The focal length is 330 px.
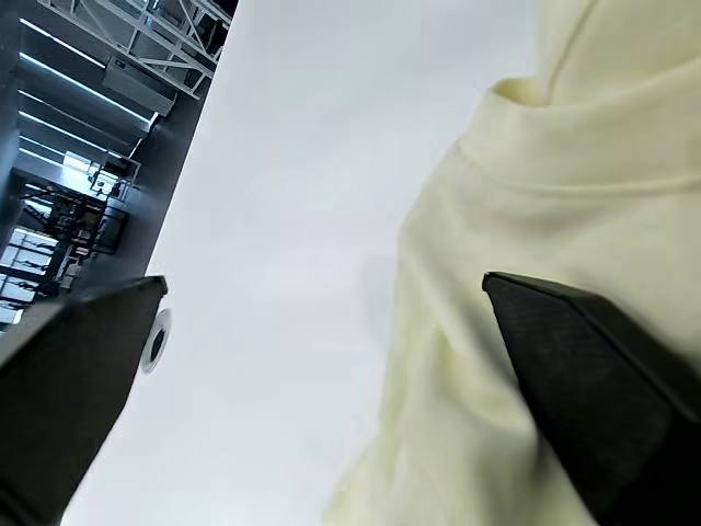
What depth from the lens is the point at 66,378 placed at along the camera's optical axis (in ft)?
0.198

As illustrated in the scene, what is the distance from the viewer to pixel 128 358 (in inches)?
3.21

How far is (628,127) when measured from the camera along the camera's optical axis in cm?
7.3

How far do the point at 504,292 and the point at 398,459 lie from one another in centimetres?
5.2

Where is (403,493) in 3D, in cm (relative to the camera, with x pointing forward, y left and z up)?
(8.0, -1.3, -5.2)

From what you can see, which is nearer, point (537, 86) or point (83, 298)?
point (83, 298)

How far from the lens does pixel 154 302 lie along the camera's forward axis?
0.309 ft

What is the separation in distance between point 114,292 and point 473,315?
0.089 m

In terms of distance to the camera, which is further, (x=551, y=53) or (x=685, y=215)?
(x=551, y=53)

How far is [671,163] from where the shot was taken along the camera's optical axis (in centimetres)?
6.8

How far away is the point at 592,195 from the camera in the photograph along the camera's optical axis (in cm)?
7.7

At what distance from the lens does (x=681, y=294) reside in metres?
0.062

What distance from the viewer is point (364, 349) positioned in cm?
12.0

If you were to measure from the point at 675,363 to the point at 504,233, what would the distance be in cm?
5.0

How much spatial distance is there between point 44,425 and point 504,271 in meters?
0.105

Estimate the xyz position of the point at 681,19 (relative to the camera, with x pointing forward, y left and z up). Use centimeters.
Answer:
(7.3, -7.7, 6.0)

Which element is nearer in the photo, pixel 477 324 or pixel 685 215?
pixel 685 215

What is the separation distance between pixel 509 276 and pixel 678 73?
54 mm

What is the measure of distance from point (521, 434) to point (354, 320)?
7.1 cm

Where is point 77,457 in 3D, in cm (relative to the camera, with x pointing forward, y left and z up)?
(6.3, 5.2, -3.4)

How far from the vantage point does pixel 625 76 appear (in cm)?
7.9
